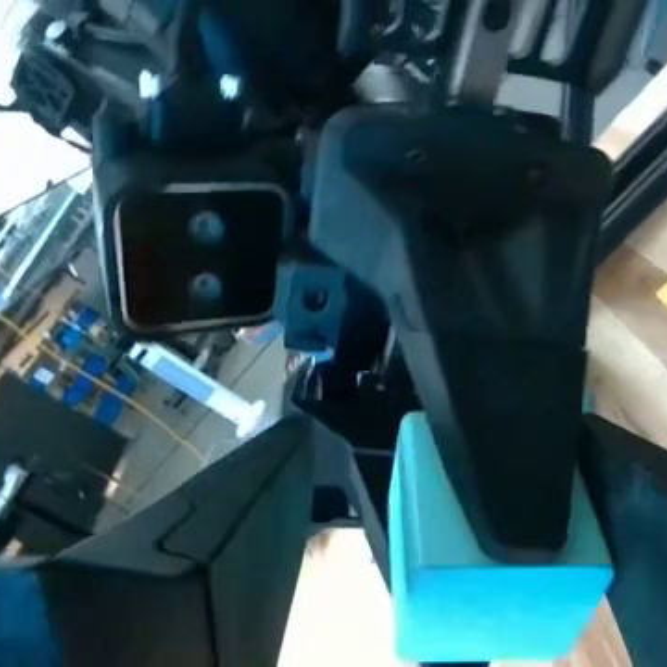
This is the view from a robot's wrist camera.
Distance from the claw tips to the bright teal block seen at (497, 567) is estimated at 3.0 centimetres.
